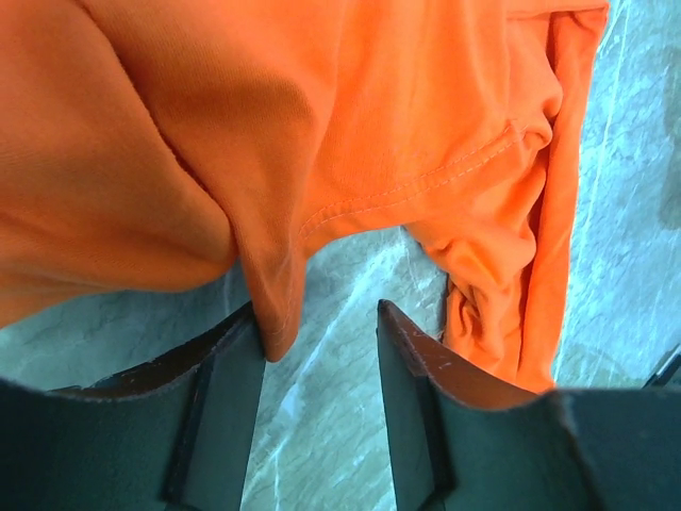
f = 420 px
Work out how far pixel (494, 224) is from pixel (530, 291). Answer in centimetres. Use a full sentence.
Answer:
The 3D distance between pixel (494, 224) and pixel (530, 291) comes to 7.7 centimetres.
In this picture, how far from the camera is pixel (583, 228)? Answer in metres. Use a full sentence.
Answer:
The z-distance from the camera to pixel (583, 228) is 0.321 metres.
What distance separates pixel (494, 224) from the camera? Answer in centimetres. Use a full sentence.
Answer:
Pixel (494, 224) appears at a camera distance of 21.6 centimetres.
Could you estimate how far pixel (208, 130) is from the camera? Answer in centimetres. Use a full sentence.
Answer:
Along the camera's viewing axis, pixel (208, 130) is 11.1 centimetres out.
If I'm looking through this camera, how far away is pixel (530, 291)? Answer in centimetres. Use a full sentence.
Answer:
The distance from the camera to pixel (530, 291) is 26.7 centimetres.
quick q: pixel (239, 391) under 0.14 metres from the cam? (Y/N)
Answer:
Y
